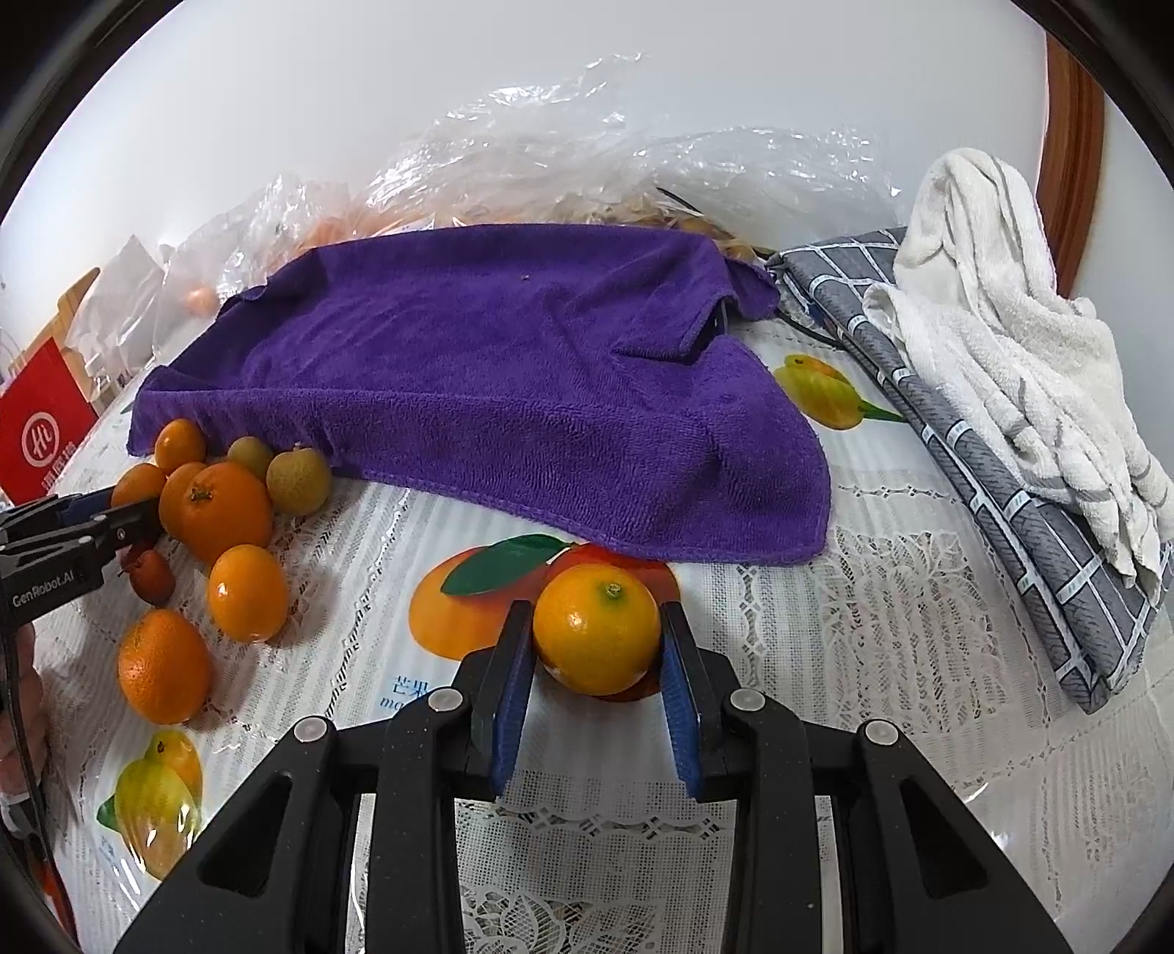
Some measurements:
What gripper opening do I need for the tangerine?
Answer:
Roughly 1.2 in
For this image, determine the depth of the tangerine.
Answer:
Roughly 3.8 in
